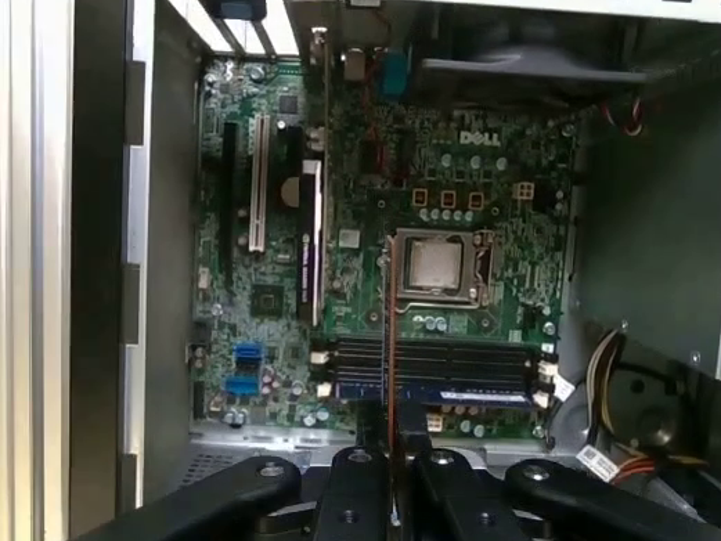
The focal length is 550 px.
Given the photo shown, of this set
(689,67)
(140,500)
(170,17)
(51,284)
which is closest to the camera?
(140,500)

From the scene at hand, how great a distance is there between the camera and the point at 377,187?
0.359m

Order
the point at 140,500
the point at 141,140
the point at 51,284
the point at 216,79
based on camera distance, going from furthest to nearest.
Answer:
the point at 51,284
the point at 216,79
the point at 140,500
the point at 141,140

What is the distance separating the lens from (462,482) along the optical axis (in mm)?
109

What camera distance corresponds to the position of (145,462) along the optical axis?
0.225 metres

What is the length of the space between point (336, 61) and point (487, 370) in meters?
0.222

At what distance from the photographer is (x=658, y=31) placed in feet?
0.727

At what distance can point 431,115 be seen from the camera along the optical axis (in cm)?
35.4

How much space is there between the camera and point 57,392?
38.4 cm

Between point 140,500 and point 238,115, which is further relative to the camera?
point 238,115

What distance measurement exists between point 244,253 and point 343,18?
16.7 cm

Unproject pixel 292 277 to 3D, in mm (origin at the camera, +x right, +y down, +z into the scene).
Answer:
(-45, 4, 363)

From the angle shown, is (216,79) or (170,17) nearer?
(170,17)

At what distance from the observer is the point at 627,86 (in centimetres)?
22.3

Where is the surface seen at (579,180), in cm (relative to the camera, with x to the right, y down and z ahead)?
(14.7, -6.1, 36.9)

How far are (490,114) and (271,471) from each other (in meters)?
0.300

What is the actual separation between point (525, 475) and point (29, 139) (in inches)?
14.93

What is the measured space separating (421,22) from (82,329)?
18.4 centimetres

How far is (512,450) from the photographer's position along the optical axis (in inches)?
15.43

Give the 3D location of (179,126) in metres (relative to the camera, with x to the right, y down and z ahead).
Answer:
(-0.106, -0.084, 0.314)

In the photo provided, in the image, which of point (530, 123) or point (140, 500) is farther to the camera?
point (530, 123)

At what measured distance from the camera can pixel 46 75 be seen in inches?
13.90

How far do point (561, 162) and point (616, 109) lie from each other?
0.183 ft
